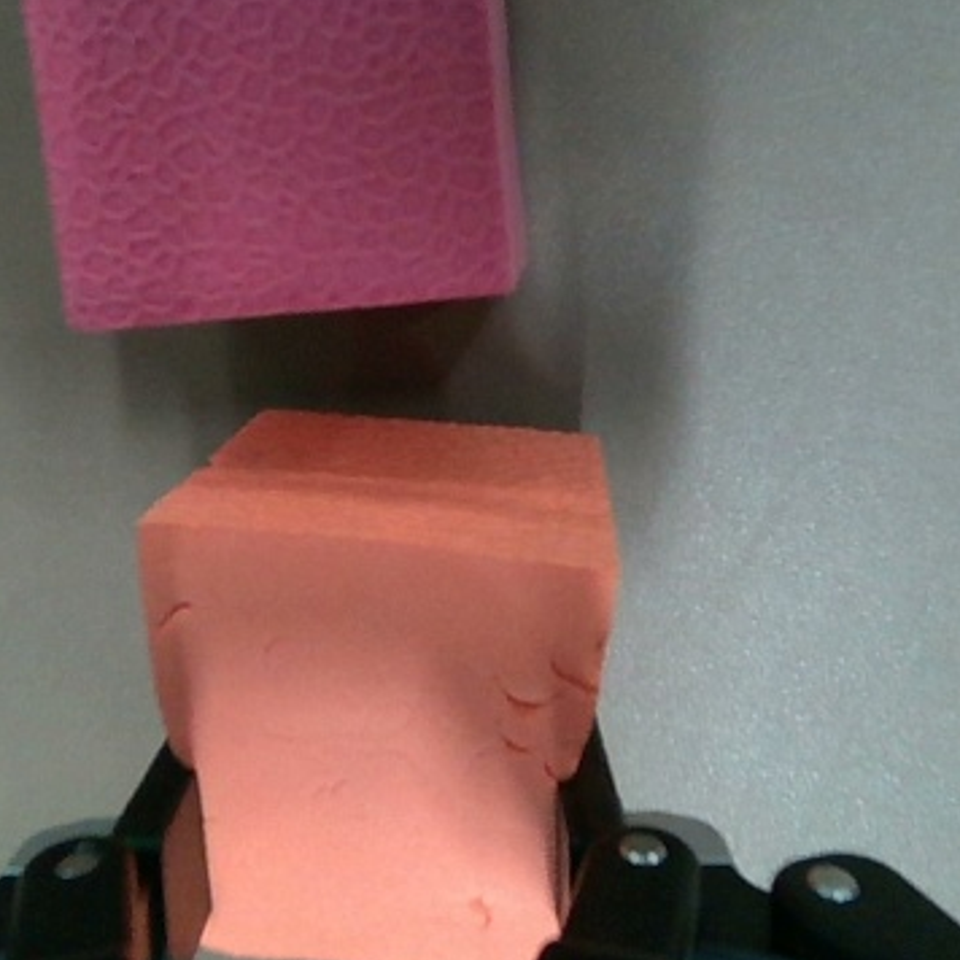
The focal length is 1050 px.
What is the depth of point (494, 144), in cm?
13.6
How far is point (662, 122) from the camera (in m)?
0.182
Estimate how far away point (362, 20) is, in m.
0.135
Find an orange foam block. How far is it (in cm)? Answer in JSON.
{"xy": [381, 594], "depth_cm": 12.2}
